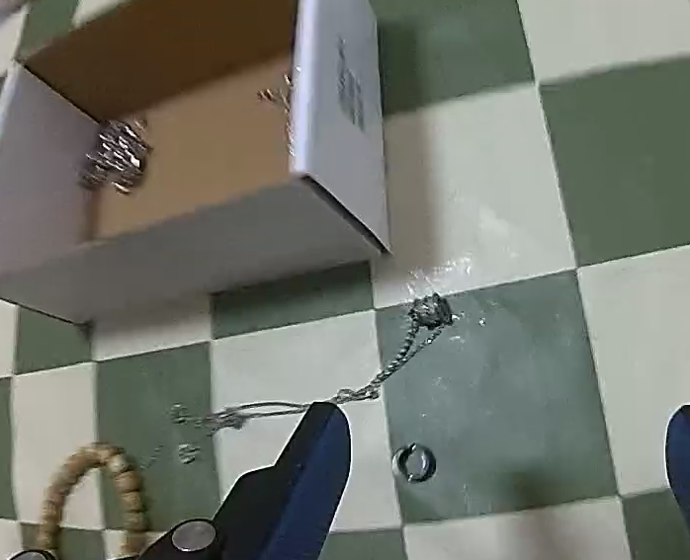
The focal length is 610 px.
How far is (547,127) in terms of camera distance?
0.220 metres

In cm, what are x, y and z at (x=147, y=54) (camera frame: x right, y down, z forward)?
(-10.3, -10.8, 27.9)

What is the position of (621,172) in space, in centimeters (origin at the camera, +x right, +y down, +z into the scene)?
(10.0, -4.0, 20.3)

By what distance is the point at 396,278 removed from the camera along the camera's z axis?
229mm

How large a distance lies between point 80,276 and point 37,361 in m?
0.108

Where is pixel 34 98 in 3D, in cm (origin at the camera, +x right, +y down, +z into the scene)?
(-16.9, -9.0, 28.2)

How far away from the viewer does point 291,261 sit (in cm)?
23.3

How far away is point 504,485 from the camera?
0.193 metres

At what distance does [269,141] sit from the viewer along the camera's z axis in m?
0.272

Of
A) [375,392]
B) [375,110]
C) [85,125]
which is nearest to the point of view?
[375,392]

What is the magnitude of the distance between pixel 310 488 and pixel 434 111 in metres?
0.183

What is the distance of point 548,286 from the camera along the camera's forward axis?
0.204 metres

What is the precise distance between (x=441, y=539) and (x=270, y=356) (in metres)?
0.097

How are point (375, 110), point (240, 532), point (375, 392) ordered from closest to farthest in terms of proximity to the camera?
point (240, 532) → point (375, 392) → point (375, 110)

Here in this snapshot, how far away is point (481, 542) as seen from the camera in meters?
0.191

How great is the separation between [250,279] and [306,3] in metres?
0.110

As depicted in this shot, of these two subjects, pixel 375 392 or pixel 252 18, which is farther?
pixel 252 18

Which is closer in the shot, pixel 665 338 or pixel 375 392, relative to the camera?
pixel 665 338

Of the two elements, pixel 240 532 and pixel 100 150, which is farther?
pixel 100 150

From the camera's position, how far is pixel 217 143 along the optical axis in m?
0.286

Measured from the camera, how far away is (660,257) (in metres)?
0.190

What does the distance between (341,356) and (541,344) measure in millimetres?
75

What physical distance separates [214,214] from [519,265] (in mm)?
107
